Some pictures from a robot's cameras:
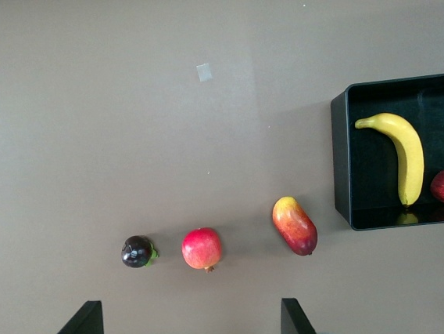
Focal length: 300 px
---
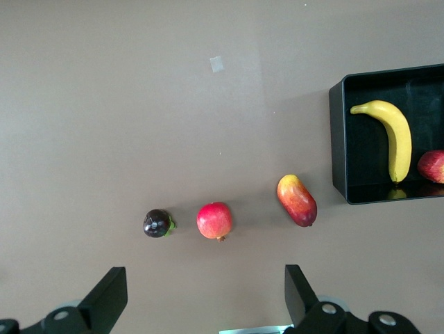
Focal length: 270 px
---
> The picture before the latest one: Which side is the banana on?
Right
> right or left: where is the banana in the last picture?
Right
